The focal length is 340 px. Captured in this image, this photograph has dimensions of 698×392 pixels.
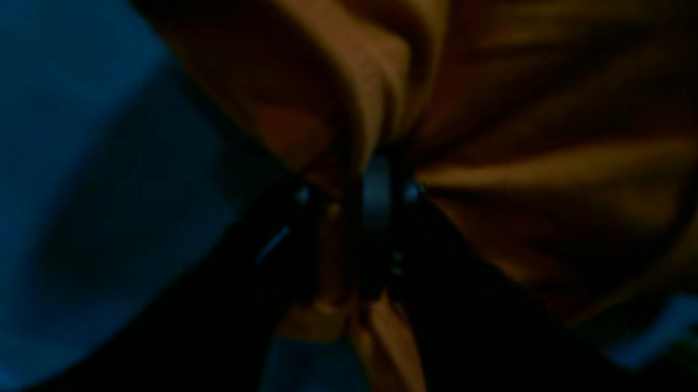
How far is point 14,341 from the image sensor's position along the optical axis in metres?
0.14

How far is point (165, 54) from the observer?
0.395ft

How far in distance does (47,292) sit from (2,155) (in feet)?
0.18

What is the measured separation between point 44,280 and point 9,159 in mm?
48

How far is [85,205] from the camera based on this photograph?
5.05 inches

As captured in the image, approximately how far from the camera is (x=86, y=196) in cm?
12.8

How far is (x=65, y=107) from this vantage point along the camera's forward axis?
0.401 feet

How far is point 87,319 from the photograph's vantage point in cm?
13.7

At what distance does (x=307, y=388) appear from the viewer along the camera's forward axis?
14.4 centimetres

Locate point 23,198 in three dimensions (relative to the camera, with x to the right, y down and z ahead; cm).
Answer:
(-12.1, 0.1, 12.7)

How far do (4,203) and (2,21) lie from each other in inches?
2.52

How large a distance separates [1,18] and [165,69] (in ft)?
0.18

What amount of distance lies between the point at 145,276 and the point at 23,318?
0.180 ft

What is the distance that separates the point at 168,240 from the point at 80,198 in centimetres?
3.5

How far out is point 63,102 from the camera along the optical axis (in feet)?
0.40

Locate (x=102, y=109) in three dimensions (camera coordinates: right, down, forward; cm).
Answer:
(-8.7, -3.1, 12.3)

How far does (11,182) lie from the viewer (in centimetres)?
12.6

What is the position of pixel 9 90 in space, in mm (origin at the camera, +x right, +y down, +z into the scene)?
(-118, -37, 120)
